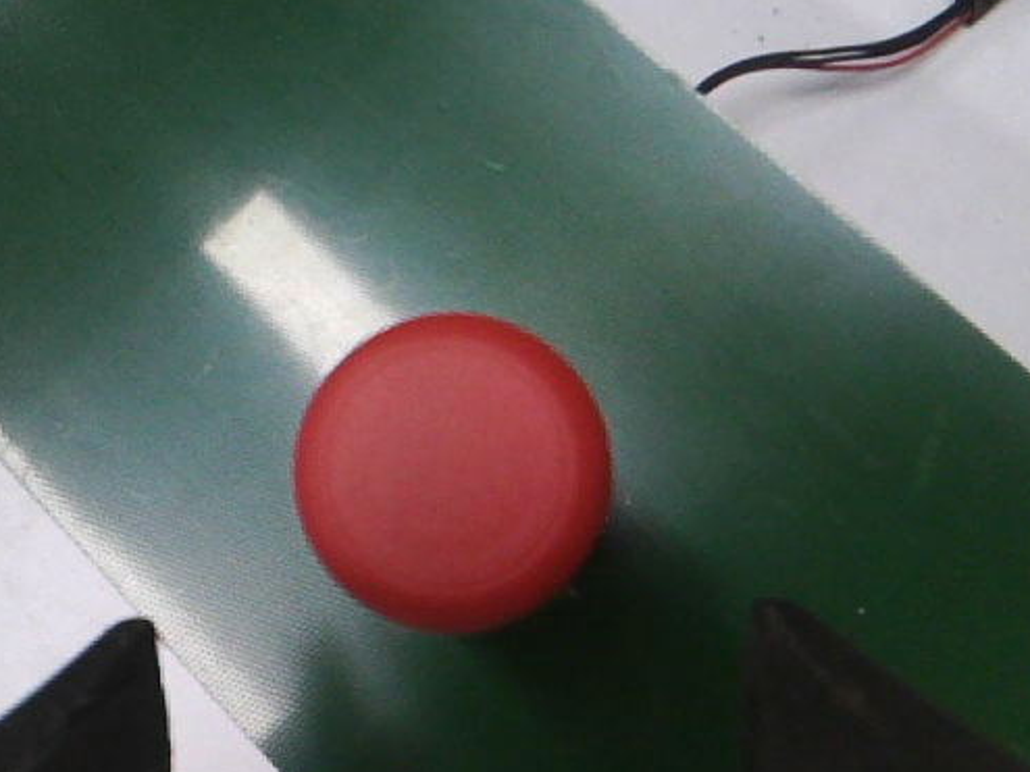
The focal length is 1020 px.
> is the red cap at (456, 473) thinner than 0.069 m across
yes
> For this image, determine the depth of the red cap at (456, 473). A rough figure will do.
12 cm
